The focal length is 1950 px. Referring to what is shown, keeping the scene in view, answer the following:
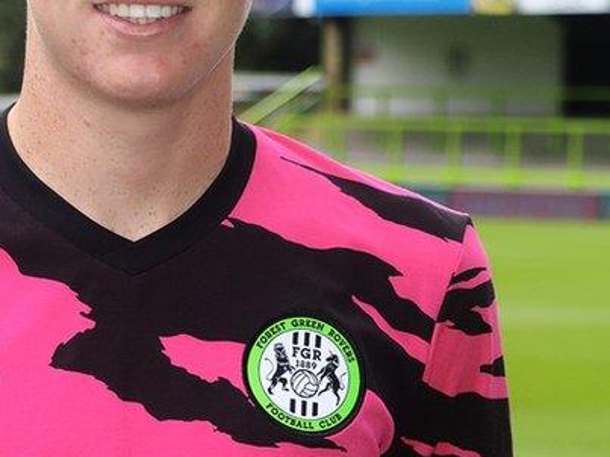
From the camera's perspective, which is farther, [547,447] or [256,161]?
[547,447]

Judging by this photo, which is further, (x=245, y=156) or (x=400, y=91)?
(x=400, y=91)

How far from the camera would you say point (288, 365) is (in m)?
2.47

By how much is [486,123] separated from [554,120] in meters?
1.69

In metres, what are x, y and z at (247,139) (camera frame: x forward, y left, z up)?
(2.58, 0.08, 0.12)

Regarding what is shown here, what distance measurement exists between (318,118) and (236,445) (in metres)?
39.8

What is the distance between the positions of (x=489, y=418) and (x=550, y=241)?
26421 mm

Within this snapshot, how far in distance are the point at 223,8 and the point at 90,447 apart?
556mm

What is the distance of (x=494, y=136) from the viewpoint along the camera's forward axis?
1636 inches

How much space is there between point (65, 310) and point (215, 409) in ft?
0.73

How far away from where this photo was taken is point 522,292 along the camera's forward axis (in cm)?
1930

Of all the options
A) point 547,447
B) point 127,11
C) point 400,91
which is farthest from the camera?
point 400,91

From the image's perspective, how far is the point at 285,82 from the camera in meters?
51.7

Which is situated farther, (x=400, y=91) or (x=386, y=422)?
(x=400, y=91)

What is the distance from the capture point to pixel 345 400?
97.7 inches

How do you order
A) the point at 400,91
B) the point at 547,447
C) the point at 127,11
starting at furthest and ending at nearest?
the point at 400,91, the point at 547,447, the point at 127,11

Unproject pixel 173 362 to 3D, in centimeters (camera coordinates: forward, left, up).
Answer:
(242, 16, -17)

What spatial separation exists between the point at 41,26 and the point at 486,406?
2.59 ft

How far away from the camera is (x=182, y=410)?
240 cm

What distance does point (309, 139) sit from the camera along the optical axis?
141ft

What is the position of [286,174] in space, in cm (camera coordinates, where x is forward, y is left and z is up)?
(259, 2, 7)

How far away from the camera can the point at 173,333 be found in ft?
7.98

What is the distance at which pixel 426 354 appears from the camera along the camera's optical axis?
2578mm
